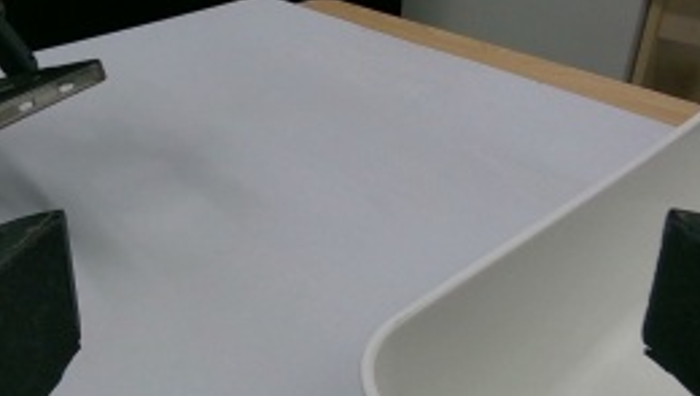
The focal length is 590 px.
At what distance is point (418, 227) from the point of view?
32.9 centimetres

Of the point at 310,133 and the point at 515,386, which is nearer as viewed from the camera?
the point at 515,386

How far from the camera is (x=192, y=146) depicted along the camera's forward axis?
414 millimetres

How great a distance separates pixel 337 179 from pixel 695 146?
0.651 ft

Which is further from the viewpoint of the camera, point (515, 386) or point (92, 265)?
point (92, 265)

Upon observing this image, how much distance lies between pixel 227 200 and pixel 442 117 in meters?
0.180

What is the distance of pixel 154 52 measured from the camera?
0.583 meters

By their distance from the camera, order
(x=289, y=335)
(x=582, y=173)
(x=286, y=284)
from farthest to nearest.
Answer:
(x=582, y=173) > (x=286, y=284) > (x=289, y=335)

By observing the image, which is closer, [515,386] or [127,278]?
[515,386]

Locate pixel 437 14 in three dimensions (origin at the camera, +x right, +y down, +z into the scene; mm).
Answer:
(278, -589, 1897)

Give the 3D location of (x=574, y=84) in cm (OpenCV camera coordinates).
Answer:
(20.0, -10.2, 53.8)

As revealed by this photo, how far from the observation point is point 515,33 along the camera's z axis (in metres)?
1.719

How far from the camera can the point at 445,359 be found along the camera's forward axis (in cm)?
16.5

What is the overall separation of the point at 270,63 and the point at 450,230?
0.973ft

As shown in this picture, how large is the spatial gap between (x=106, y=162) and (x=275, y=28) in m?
0.305

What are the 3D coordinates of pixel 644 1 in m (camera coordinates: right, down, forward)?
(0.697, -0.467, 1.431)

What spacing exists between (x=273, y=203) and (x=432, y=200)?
0.311 ft

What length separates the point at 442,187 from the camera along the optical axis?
36.4 centimetres

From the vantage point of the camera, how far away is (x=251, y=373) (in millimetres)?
246

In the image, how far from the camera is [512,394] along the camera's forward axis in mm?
211

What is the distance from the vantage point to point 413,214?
1.118ft

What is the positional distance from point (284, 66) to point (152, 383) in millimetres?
361

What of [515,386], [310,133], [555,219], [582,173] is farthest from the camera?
[310,133]
